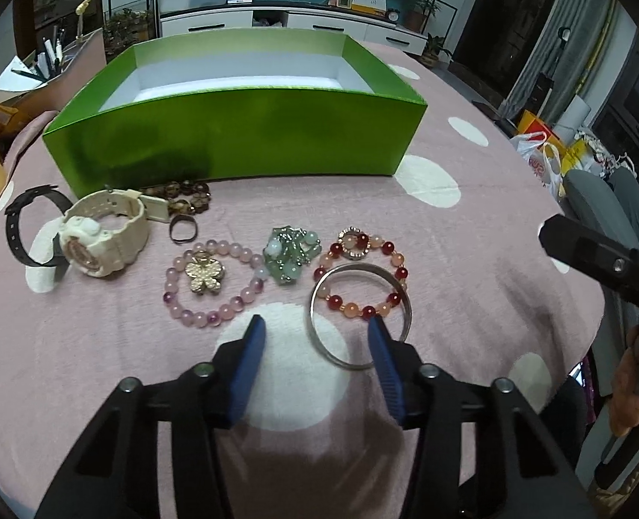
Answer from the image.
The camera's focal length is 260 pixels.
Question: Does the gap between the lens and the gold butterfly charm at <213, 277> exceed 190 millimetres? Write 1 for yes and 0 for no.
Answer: 0

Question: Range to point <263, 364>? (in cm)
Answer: 12.5

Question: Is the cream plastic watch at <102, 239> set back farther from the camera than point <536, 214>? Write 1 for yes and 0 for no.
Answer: 0

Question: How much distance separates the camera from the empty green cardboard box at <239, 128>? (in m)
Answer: 0.143

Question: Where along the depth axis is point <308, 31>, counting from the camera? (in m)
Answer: 0.229

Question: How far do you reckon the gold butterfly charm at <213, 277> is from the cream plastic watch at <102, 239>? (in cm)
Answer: 6.9

